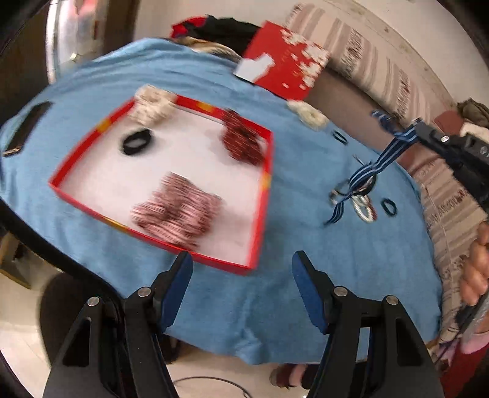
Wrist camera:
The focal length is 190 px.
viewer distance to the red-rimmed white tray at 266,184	9.7 inches
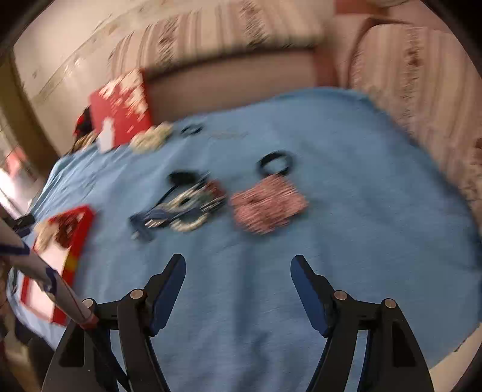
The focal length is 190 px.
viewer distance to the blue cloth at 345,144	11.6 inches
